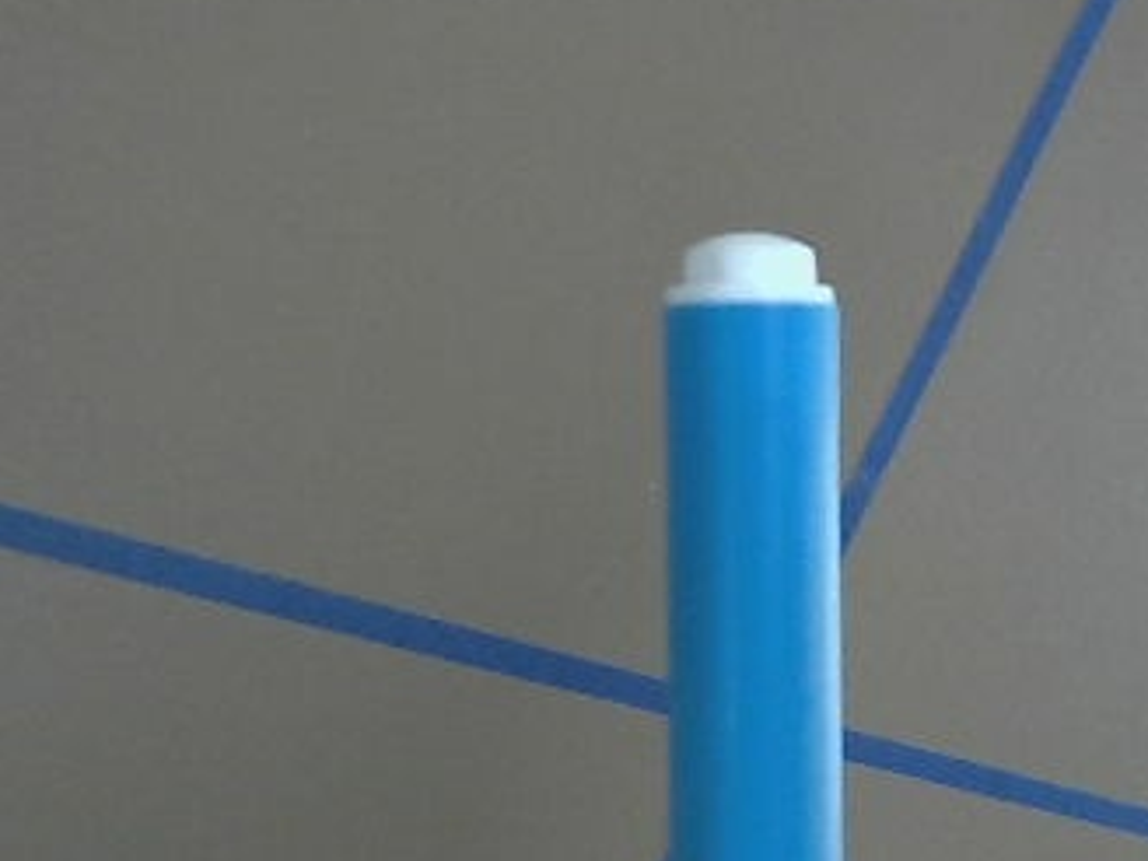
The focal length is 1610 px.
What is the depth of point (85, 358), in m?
0.36
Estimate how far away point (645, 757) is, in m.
0.46
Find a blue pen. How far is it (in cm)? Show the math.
Position in the image: (747, 309)
Endpoints: (672, 693), (837, 692)
Apparent size = sqrt((837 - 672)^2 + (693 - 692)^2) = 165 px
Physical size: about 1.3 cm
Distance from the camera = focal length * physical size / apparent size = 1610 * 1.3 / 165 = 12.7 cm
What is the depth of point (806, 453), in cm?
13.2
